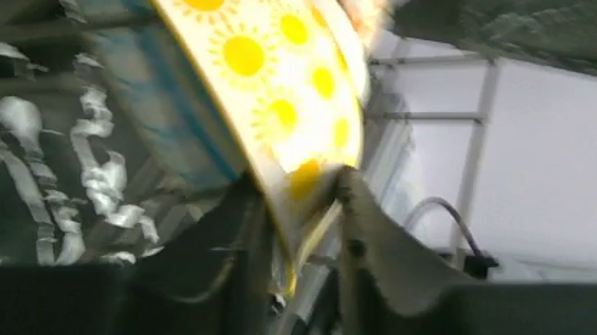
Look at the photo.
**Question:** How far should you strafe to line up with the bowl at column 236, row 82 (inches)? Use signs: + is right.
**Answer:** -0.6

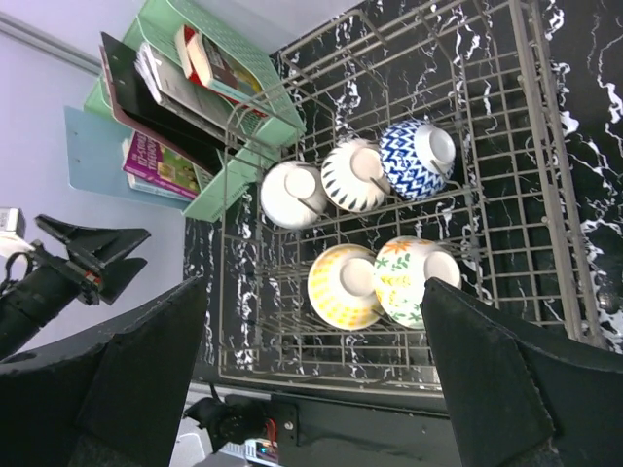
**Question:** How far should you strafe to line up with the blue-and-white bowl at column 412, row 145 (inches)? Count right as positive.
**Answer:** 4.9

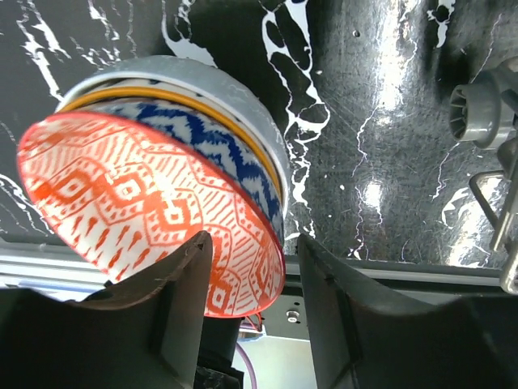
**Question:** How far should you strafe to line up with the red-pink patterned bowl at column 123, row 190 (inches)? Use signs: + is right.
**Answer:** -2.8

